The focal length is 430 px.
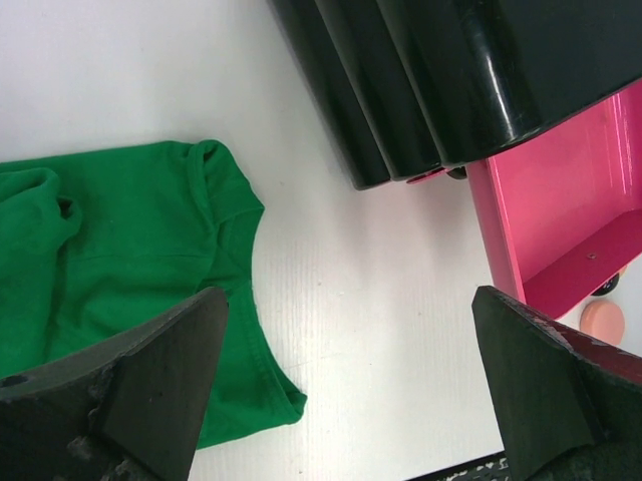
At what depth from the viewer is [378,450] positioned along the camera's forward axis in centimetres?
37.5

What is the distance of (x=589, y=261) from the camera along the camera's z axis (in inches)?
11.01

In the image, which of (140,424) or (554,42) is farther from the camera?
(554,42)

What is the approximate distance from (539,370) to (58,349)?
286 mm

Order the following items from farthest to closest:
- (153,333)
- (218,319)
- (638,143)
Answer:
(638,143) → (218,319) → (153,333)

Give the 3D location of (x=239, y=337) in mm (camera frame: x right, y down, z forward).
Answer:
(-60, 72, 326)

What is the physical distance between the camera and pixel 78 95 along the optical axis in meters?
0.299

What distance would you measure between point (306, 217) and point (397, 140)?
0.113 metres

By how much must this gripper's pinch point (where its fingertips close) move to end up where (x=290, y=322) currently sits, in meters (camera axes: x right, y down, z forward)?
(-0.034, 0.046, 0.199)

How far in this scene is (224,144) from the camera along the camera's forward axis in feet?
1.034

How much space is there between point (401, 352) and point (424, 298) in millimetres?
53

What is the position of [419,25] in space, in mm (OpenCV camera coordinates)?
(49, -107, 211)

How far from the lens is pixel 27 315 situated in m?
0.252

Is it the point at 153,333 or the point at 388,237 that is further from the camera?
the point at 388,237

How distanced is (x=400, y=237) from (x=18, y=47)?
0.303 metres

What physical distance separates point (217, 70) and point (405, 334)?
0.266 m

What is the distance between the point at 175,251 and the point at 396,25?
0.199 metres

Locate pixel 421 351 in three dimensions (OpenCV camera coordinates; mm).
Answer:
(93, 101, 390)

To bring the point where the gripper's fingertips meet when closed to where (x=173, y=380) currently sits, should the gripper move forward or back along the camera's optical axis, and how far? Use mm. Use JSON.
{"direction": "back", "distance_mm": 42}

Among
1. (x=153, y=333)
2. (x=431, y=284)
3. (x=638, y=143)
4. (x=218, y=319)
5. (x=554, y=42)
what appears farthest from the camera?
(x=431, y=284)

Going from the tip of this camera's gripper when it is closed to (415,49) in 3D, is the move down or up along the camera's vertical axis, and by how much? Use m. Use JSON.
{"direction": "up", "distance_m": 0.116}

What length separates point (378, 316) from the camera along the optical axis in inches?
14.77

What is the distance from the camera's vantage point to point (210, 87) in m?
0.328

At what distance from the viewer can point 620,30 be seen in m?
0.222

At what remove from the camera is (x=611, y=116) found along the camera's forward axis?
296mm

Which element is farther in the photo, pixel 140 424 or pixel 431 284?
pixel 431 284

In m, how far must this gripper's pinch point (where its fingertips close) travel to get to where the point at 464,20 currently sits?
0.145
